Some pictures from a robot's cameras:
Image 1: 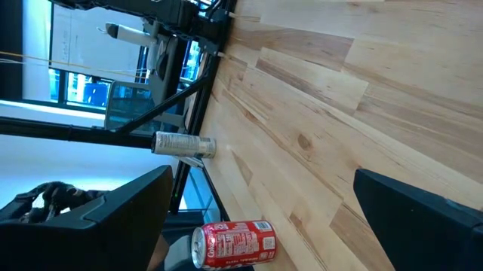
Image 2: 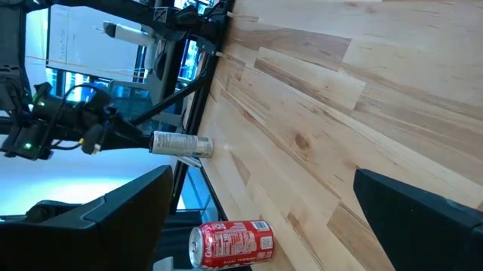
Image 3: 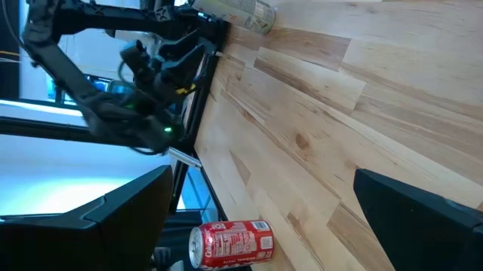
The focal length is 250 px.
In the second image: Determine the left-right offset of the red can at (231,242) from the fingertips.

For the red can at (231,242): 3.2 cm to the left.

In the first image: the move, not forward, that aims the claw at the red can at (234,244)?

2.5 cm to the left and 21.3 cm down to line up with the red can at (234,244).

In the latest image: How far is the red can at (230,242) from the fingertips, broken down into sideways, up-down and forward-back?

To get to the red can at (230,242): 3.3 cm to the left, 21.0 cm down and 17.6 cm forward.

